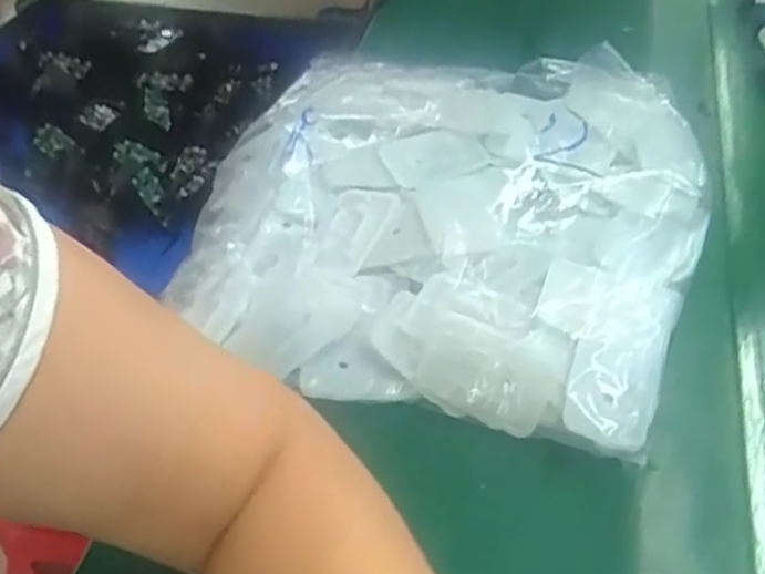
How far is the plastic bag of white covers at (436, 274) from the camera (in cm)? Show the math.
Endpoints: (188, 250), (702, 250)
Actual size ≈ 31.2 cm
Apparent size = 702 − 188 = 514 px
Focal length ≈ 810 px
Distance = focal length × actual size / apparent size = 810 × 31.2 / 514 = 49.2 cm
